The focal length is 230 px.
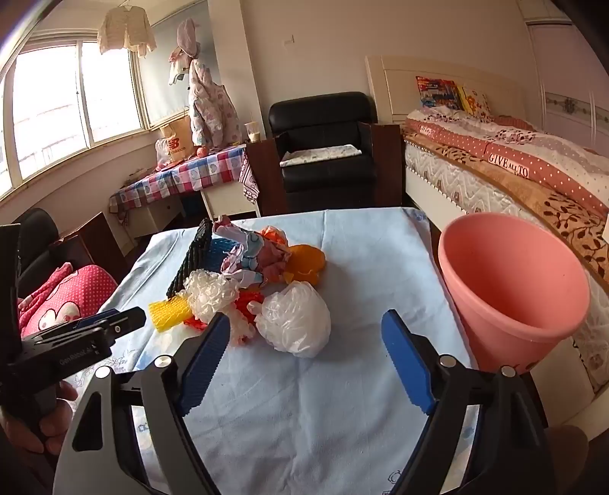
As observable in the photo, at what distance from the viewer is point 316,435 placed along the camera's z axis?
132mm

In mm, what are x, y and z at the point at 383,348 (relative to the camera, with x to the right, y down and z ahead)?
(68, 86, 186)

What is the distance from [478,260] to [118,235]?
88.29 inches

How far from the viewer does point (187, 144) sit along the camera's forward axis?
1532 millimetres

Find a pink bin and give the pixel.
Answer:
(513,289)

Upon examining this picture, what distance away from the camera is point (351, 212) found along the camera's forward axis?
0.381 m

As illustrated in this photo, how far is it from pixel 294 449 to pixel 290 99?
2110mm

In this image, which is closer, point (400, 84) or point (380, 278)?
point (380, 278)

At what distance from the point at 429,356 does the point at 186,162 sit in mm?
1711

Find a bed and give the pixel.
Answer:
[513,171]

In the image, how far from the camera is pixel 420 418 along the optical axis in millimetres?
125

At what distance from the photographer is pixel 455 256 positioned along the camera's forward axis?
0.272 metres

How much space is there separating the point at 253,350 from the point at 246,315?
0.116 ft

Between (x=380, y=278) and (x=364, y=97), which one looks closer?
(x=380, y=278)

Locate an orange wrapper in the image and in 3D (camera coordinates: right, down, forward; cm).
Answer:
(306,262), at (0.1, 1.3, 26.7)

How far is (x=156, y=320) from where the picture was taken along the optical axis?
208mm

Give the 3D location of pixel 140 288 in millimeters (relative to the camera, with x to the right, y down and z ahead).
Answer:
(-282, 64, 324)

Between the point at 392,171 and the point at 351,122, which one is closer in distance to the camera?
the point at 392,171

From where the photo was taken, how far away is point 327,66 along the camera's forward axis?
1500mm

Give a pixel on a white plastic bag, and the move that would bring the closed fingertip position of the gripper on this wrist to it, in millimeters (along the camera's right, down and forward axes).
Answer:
[293, 324], offset (-11, 21, 51)

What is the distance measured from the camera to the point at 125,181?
1571mm
